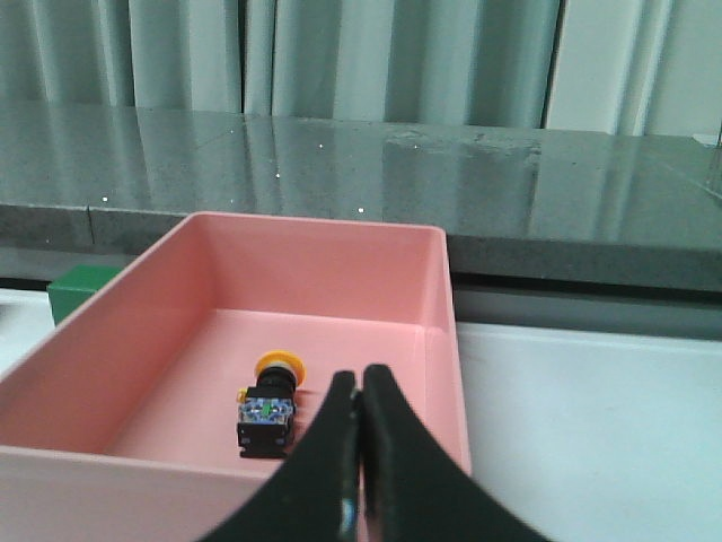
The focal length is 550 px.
Prompt: For alignment with the pink bin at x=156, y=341, is a rightward move of the end effector required? Write 1 for yes and 0 for no.
Response: 0

Prompt: Approach-axis distance from fingertips to the pink bin, please. (Unit: cm)
Response: roughly 29.8 centimeters

